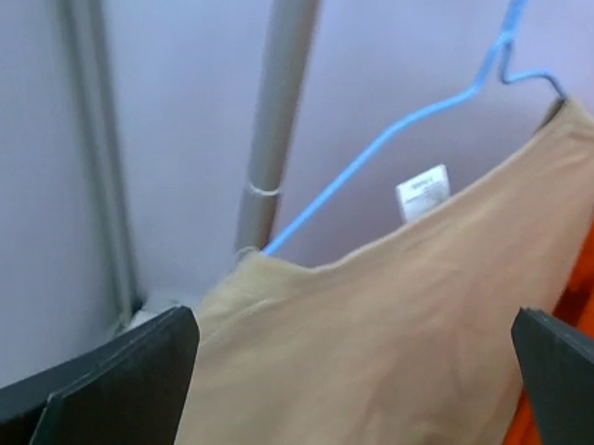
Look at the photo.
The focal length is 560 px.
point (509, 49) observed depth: 16.9 inches
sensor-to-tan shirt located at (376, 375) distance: 13.7 inches
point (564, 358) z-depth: 4.3 inches
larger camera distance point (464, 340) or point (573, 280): point (573, 280)
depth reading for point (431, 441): 17.9 inches
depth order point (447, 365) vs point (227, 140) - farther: point (227, 140)
